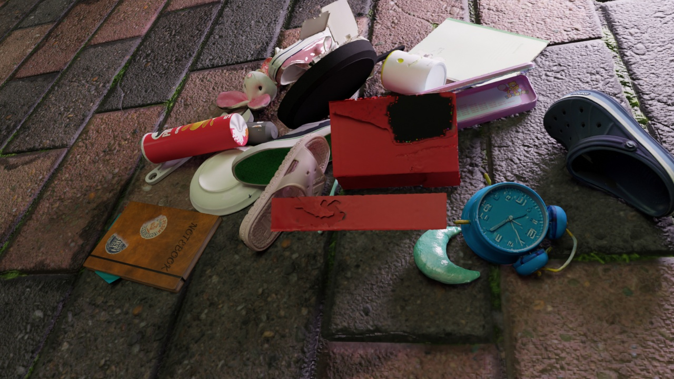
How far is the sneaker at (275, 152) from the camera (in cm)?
92.8
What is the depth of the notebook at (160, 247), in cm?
91.6
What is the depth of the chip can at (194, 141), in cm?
100.5
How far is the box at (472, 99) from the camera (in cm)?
88.9
